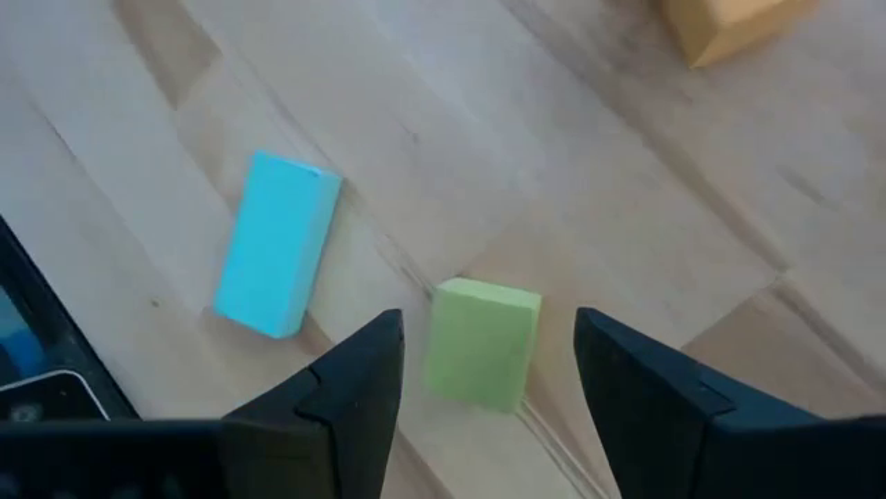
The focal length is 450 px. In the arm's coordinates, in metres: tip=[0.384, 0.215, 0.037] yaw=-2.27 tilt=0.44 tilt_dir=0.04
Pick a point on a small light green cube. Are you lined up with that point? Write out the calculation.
Small light green cube: pixel (482, 341)
Spot straight below the gripper: (508, 315)
Error right in the picture ≈ -0.008 m
Error up in the picture ≈ -0.008 m
Picture right, in the arm's axes = (cos(yaw), sin(yaw)) = (cos(-2.27), sin(-2.27)) = (-0.644, -0.765)
Picture up, in the arm's axes = (-sin(yaw), cos(yaw)) = (0.765, -0.644)
Move = error right * picture right + error up * picture up = -0.008 * (-0.644, -0.765) + (-0.008) * (0.765, -0.644) = (-0.001, 0.011) m
New position = tip + move = (0.384, 0.215) + (-0.001, 0.011) = (0.383, 0.226) m
Length of the move = sqrt((-0.001)^2 + 0.011^2) = 0.011 m
Lined up (within 0.02 m)? 0.011 < 0.02, so yes
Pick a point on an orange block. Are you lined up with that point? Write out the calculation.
Orange block: pixel (738, 25)
Spot straight below the gripper: (508, 315)
Error right in the picture ≈ 0.056 m
Error up in the picture ≈ 0.073 m
Picture right, in the arm's axes = (cos(yaw), sin(yaw)) = (cos(-2.27), sin(-2.27)) = (-0.644, -0.765)
Picture up, in the arm's axes = (-sin(yaw), cos(yaw)) = (0.765, -0.644)
Move = error right * picture right + error up * picture up = 0.056 * (-0.644, -0.765) + 0.073 * (0.765, -0.644) = (0.020, -0.090) m
New position = tip + move = (0.384, 0.215) + (0.020, -0.090) = (0.404, 0.125) m
Length of the move = sqrt(0.020^2 + (-0.090)^2) = 0.092 m
Lined up (within 0.02 m)? 0.092 >= 0.02, so no
